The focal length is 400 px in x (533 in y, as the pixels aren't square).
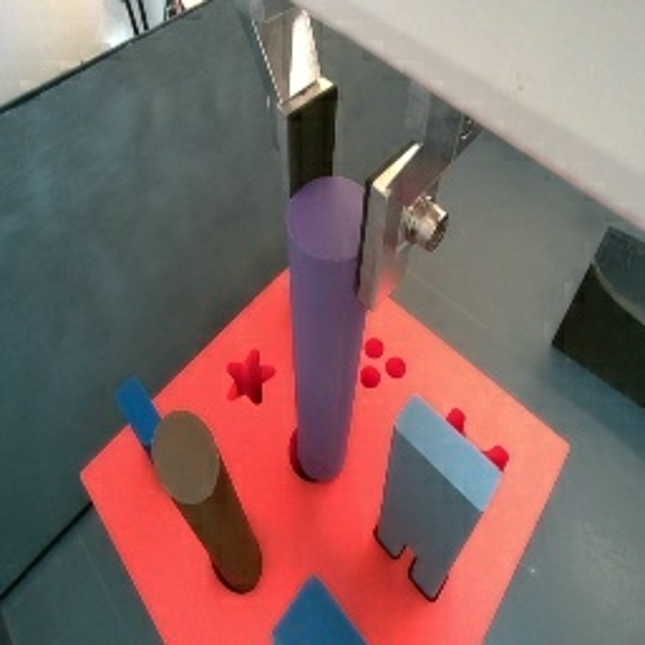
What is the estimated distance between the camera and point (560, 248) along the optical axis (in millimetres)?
410

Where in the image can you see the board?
(180, 517)

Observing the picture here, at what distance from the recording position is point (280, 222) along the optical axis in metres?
0.387

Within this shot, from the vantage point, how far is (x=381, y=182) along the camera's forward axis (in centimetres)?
10.5

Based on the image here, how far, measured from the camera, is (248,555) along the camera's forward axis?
201mm

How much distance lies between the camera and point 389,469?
176mm

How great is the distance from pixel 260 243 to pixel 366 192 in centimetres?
27.6

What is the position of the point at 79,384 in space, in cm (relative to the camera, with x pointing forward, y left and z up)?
(29.7, 17.9, -3.4)

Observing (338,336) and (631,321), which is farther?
(631,321)

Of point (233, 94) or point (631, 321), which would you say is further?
point (233, 94)

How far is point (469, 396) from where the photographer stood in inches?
10.77

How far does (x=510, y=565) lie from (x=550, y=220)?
318 mm

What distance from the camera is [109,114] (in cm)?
31.2

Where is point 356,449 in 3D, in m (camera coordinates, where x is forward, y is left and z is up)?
(0.260, -0.027, -0.062)

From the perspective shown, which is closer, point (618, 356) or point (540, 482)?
point (540, 482)

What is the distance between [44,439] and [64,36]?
0.705m

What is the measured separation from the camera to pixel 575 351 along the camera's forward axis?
1.108 ft

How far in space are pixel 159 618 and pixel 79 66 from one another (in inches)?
13.51
